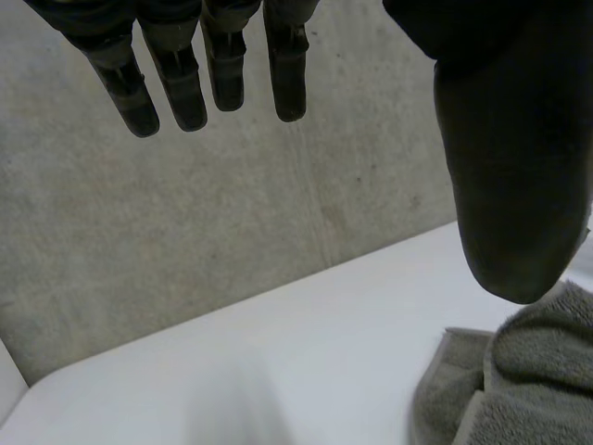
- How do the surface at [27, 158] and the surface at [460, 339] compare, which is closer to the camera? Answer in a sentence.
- Between the surface at [27, 158] and the surface at [460, 339], the lens is nearest to the surface at [460, 339].
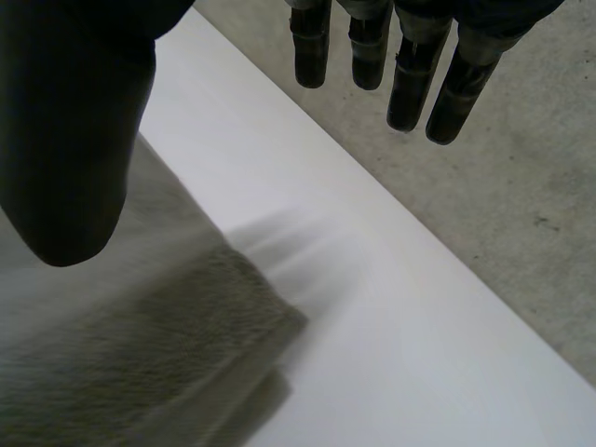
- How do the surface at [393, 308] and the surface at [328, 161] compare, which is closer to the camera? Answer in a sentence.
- Between the surface at [393, 308] and the surface at [328, 161], the lens is nearest to the surface at [393, 308].
